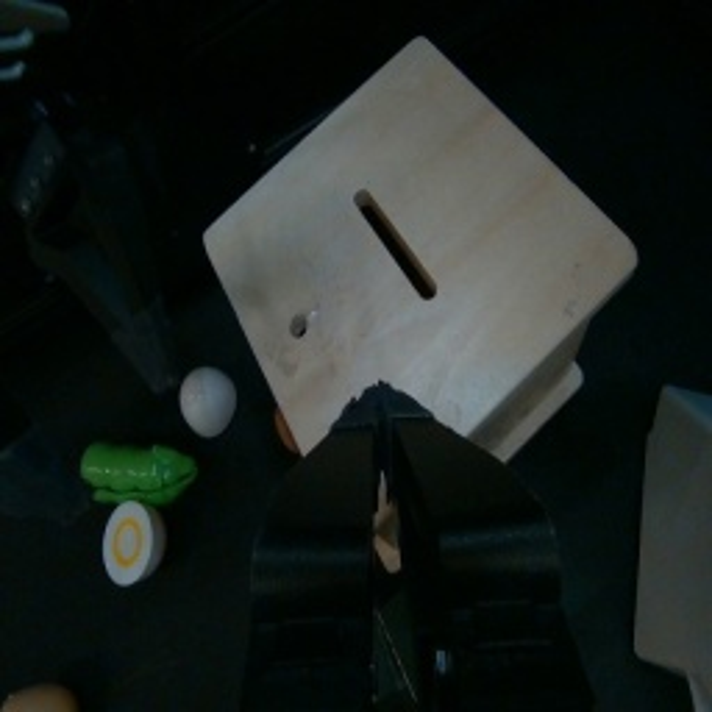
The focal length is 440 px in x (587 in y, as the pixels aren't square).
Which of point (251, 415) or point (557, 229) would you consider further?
point (251, 415)

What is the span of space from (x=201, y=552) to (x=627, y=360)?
290 mm

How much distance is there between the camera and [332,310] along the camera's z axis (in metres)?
0.199

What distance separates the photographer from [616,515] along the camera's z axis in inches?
9.61

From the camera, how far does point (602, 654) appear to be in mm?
224

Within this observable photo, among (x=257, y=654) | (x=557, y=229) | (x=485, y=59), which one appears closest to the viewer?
(x=257, y=654)

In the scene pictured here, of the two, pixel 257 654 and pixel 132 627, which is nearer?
pixel 257 654

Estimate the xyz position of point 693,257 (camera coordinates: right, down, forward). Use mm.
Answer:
(220, -48, 284)

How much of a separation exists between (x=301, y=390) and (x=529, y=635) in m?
0.133

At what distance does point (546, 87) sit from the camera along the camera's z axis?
0.360 meters

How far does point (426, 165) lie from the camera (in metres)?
0.210

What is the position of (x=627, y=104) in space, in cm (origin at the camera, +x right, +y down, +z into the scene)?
(20.9, -14.6, 33.7)

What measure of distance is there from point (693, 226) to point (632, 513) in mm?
157

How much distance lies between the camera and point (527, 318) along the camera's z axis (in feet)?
0.580

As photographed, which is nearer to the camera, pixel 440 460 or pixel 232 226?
pixel 440 460

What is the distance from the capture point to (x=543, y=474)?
0.260 meters

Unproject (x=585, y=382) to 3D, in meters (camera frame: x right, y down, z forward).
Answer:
(0.142, 0.013, 0.273)

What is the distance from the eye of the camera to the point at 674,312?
275mm

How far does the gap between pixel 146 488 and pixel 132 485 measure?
0.010 m

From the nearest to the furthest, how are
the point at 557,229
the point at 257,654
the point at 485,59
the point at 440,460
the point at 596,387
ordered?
1. the point at 257,654
2. the point at 440,460
3. the point at 557,229
4. the point at 596,387
5. the point at 485,59

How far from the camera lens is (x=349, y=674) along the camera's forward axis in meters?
0.067

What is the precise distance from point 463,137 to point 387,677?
20.2cm

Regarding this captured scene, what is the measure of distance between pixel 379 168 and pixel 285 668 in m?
0.184
